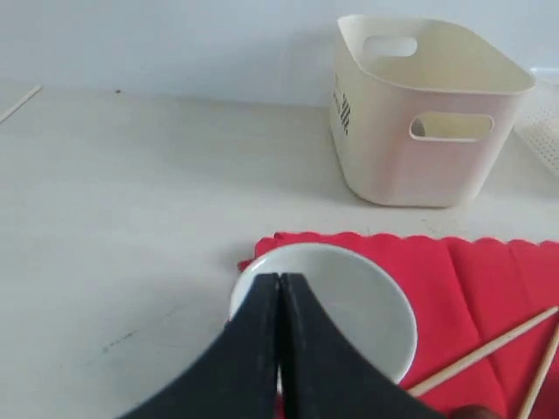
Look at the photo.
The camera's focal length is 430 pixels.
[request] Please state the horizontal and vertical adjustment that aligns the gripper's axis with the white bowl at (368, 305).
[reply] You'd move 6.8 cm right and 13.1 cm down.
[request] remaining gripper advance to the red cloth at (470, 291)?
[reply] That'd be 22.6 cm.
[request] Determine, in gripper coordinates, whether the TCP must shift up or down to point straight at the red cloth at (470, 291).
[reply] Move down.
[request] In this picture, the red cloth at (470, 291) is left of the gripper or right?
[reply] I'm going with right.
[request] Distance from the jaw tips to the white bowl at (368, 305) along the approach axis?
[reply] Roughly 18.3 cm.
